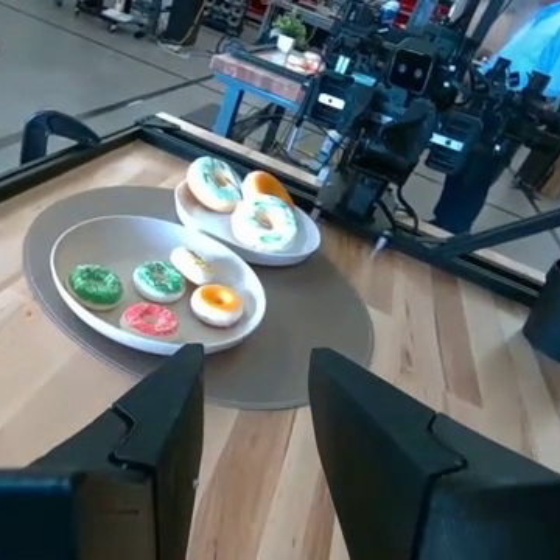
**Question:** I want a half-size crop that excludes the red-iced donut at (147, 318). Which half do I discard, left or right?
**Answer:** left

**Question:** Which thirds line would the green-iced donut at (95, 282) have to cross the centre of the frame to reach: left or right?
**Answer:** right

